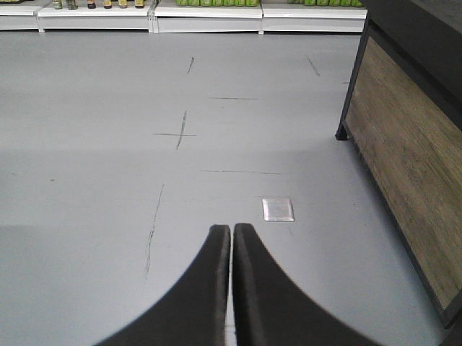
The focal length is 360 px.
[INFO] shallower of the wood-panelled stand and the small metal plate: The wood-panelled stand.
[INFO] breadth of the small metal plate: 0.12 m.
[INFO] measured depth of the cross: 1.84 m.
